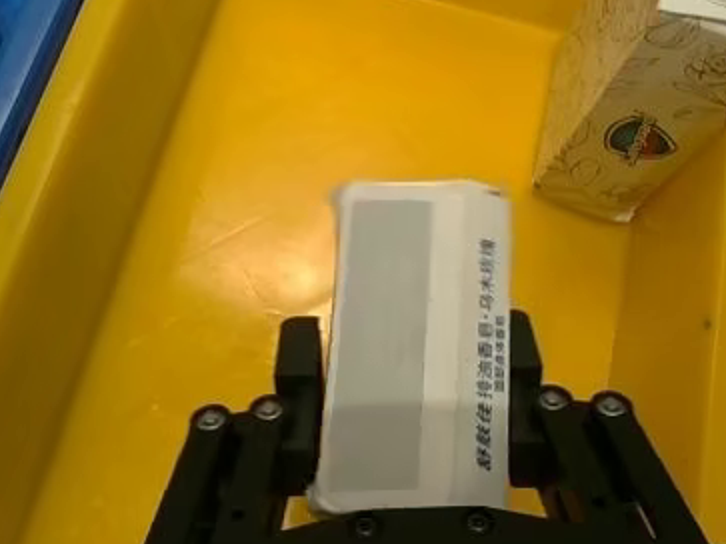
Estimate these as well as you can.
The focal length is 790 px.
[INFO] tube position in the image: no tube in this image
[INFO] the carton at (423, 257) depth value (m): 0.156
